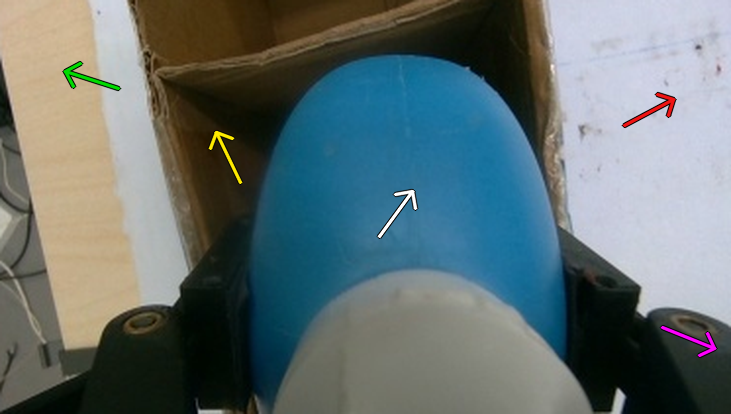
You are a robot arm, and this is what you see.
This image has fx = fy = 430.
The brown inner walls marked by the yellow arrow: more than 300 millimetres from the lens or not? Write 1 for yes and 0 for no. 0
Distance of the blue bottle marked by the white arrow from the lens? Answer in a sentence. I'd say 72 millimetres.
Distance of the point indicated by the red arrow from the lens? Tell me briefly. About 255 millimetres from the camera.
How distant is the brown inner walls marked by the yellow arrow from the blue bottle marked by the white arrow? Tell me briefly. 91 millimetres
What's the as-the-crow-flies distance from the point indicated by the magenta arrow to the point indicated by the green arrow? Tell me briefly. Approximately 378 millimetres.
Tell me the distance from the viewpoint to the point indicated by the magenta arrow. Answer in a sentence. It's 63 millimetres away.
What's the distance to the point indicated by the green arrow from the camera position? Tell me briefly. 300 millimetres.
